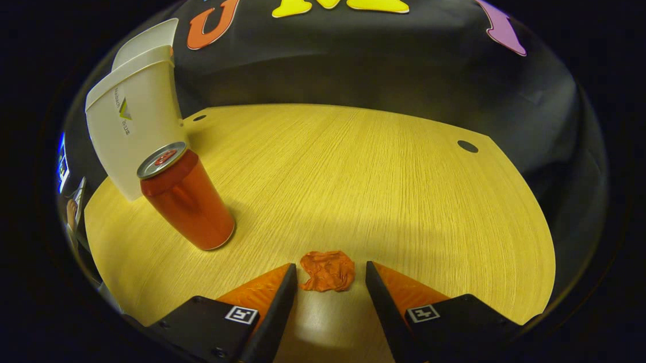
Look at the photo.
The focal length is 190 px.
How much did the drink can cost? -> I can't tell its price from the photo.
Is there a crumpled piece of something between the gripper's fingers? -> Yes, there is.
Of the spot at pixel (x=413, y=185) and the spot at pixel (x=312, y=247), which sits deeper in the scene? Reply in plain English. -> Of the spot at pixel (x=413, y=185) and the spot at pixel (x=312, y=247), the more distant from the viewpoint is the spot at pixel (x=413, y=185).
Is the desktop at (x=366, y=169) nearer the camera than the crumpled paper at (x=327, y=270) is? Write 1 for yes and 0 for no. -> 0
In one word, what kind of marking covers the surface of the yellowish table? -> Woodgrain
